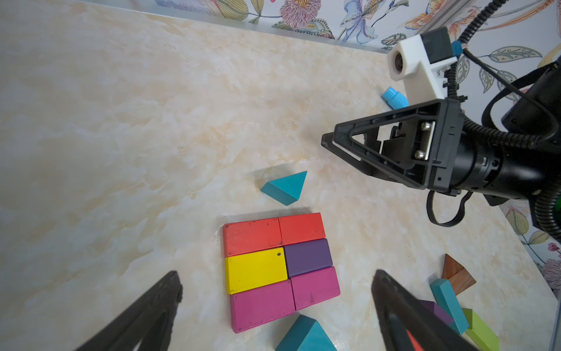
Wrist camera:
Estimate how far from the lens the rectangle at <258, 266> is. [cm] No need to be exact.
Depth: 19 cm.

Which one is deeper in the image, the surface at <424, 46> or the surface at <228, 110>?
My answer is the surface at <228, 110>.

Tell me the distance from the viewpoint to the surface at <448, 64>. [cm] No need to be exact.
I'd say 19 cm.

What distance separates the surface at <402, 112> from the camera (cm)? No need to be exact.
About 16 cm from the camera.

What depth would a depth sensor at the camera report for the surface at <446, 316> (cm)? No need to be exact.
It's 27 cm away.

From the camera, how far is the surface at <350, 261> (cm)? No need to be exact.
Estimated at 26 cm.

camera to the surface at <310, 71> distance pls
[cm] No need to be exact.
The camera is 38 cm from the surface at <310, 71>.

